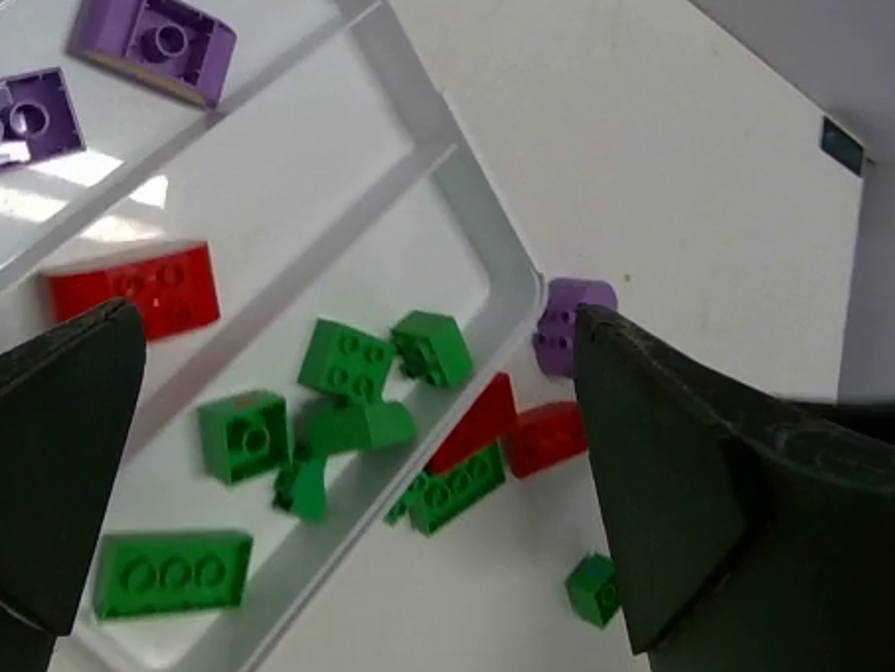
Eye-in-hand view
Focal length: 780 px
If the box drawn around the purple lego at pixel (135, 28) is expanded until it covers the red lego at pixel (490, 418) too, which vertical edge of the box stays where it was, the right or left one? left
Camera's view: is rightward or leftward the way to push the purple lego at pixel (135, 28) so it ends up touching the red lego at pixel (490, 418)? rightward
